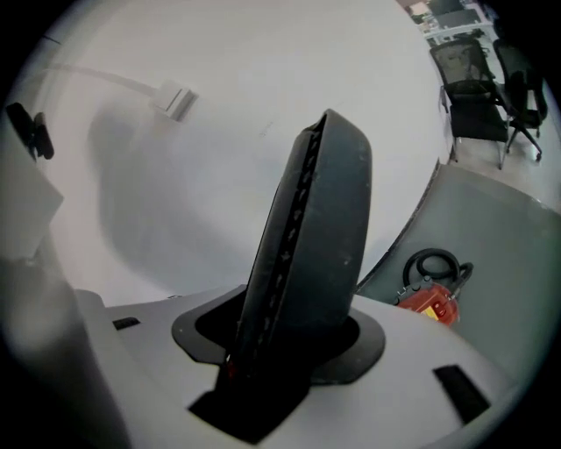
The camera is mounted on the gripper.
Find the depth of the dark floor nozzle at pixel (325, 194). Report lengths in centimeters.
6.4 cm
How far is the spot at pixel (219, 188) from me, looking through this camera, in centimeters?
36.1 cm
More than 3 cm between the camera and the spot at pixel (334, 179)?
yep
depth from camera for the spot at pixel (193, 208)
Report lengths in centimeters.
36.2 cm
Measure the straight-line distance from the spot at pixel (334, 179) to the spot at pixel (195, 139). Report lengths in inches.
15.5 in
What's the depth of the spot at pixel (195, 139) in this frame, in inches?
11.4 in
